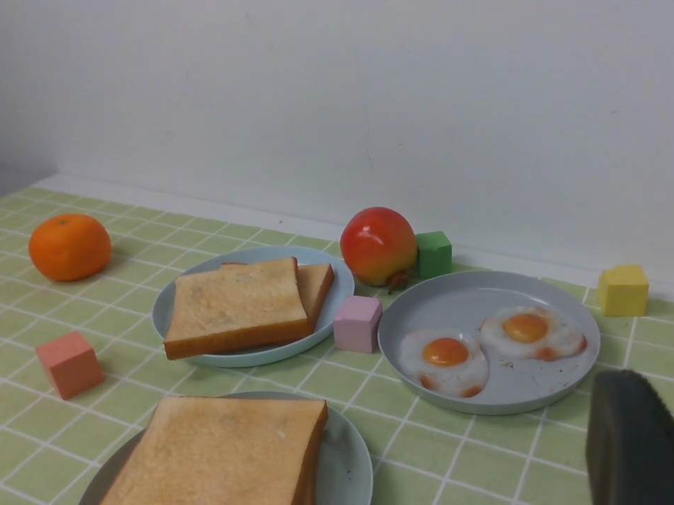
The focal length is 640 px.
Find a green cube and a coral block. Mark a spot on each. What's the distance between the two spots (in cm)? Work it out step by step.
Green cube: pixel (434, 247), depth ≈ 63.6 cm
Coral block: pixel (67, 355), depth ≈ 51.2 cm
Gap across the image ≈ 31.2 cm
Depth gap = 63.6 - 51.2 = 12.4 cm
Straight-line distance = √(gap across the image² + depth gap²) = √(31.2² + 12.4²) = 33.6 cm
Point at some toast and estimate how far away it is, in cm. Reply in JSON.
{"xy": [225, 451], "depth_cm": 40.3}
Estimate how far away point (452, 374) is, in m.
0.51
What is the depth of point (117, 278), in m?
0.68
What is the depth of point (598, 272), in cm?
64.6
